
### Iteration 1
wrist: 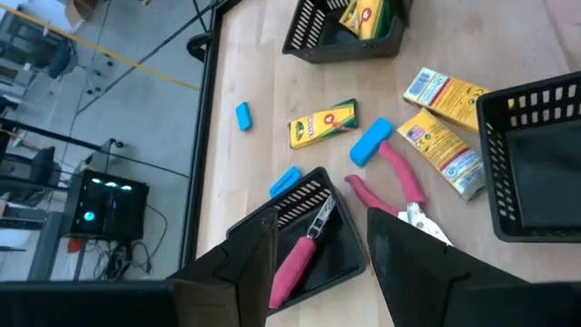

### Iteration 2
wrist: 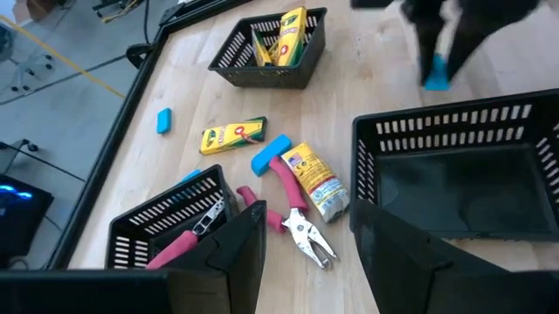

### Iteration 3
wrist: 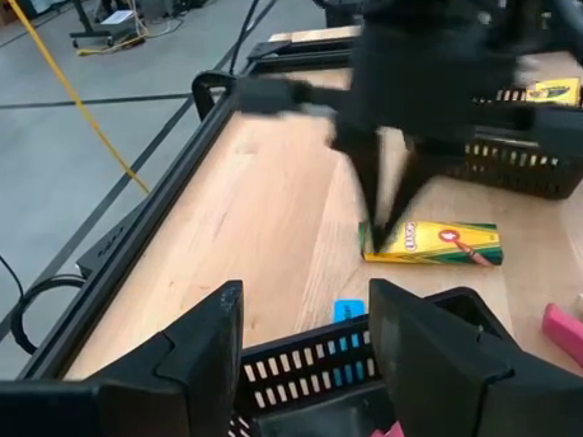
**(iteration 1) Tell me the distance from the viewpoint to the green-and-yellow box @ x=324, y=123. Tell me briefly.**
The range from the camera to the green-and-yellow box @ x=324, y=123 is 37.5 centimetres.

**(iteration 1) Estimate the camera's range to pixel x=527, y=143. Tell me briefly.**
The range from the camera to pixel x=527, y=143 is 24.5 centimetres.

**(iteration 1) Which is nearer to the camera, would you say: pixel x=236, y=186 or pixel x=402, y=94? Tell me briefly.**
Of the two, pixel x=236, y=186 and pixel x=402, y=94, the one nearest the camera is pixel x=402, y=94.

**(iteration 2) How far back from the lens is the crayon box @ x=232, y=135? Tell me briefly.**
The crayon box @ x=232, y=135 lies at roughly 38.6 centimetres from the camera.

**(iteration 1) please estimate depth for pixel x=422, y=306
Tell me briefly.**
Pixel x=422, y=306 has a depth from the camera of 6.9 centimetres.

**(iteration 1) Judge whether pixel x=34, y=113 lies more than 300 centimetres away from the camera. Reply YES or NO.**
YES

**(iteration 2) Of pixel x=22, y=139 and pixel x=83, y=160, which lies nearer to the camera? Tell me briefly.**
Between pixel x=22, y=139 and pixel x=83, y=160, the lens is nearest to pixel x=83, y=160.

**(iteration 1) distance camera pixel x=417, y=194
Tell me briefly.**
Seen from the camera, pixel x=417, y=194 lies at a depth of 27.9 centimetres.

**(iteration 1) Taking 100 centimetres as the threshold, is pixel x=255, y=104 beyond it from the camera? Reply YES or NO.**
NO

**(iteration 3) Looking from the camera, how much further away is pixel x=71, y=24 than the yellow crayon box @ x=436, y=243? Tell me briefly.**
Along the optical axis, pixel x=71, y=24 is offset behind the yellow crayon box @ x=436, y=243 by 483.1 centimetres.

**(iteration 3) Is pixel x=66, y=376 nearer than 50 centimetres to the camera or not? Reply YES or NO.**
YES

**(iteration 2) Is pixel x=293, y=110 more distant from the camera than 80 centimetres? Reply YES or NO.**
NO

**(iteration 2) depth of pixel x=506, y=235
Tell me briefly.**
The camera sees pixel x=506, y=235 at a depth of 18.1 centimetres.

